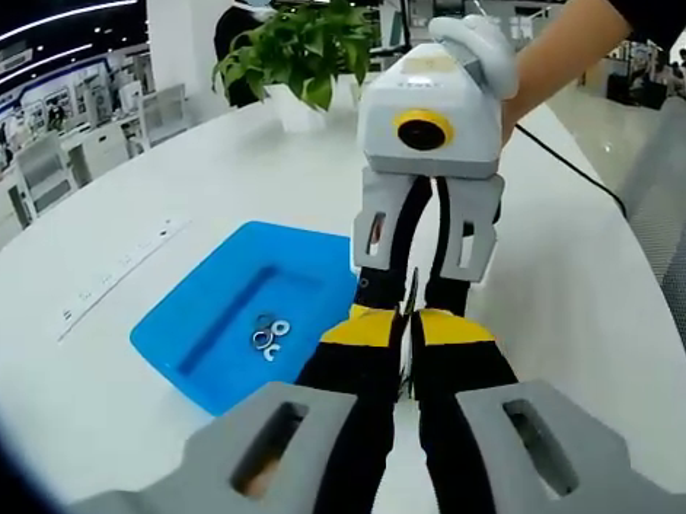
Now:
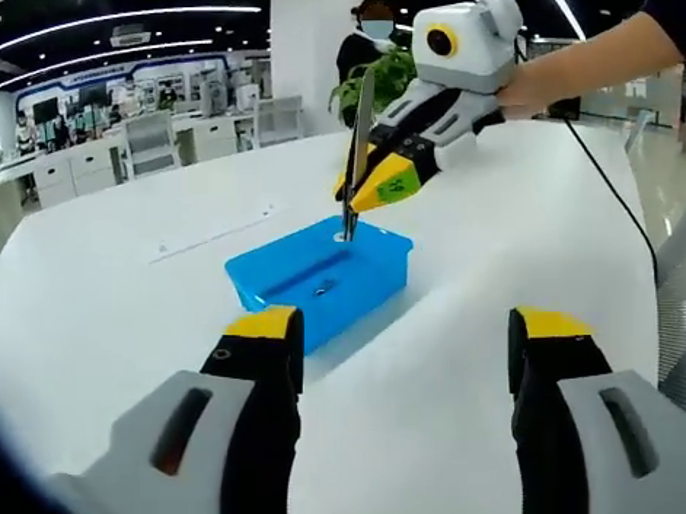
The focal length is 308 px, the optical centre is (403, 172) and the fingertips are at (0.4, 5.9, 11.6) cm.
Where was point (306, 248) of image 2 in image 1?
[220, 278]
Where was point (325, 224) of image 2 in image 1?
[236, 238]
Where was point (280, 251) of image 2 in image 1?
[187, 292]
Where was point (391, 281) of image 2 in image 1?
[340, 300]
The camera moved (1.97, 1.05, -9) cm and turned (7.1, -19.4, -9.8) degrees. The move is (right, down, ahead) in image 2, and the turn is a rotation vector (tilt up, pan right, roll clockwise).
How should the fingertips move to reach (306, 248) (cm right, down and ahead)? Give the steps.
Match in image 1: (220, 278)
Lens distortion: too large to triangulate
Depth ≈ 34.0 cm
Right of the camera ≈ -11.3 cm
Down from the camera ≈ 8.9 cm
Offset = (right, down, depth) - fingertips = (-11.3, 8.9, 34.0) - (0.4, 5.9, 11.6) = (-11.7, 3.0, 22.4) cm
Between the fingers? no
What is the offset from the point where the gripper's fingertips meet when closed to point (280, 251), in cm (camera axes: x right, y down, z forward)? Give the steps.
Match in image 1: (187, 292)
Lens distortion: too large to triangulate
Depth ≈ 31.3 cm
Right of the camera ≈ -13.6 cm
Down from the camera ≈ 8.7 cm
Offset = (right, down, depth) - fingertips = (-13.6, 8.7, 31.3) - (0.4, 5.9, 11.6) = (-14.0, 2.8, 19.7) cm
Between the fingers? no
